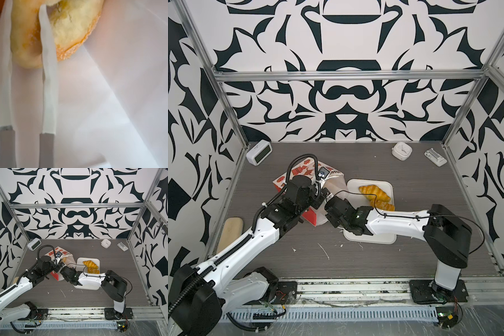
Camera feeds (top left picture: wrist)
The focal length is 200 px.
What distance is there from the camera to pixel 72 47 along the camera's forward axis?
0.157m

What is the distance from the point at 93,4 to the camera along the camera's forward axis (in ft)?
0.497

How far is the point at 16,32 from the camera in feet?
0.434

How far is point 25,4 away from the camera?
5.02 inches
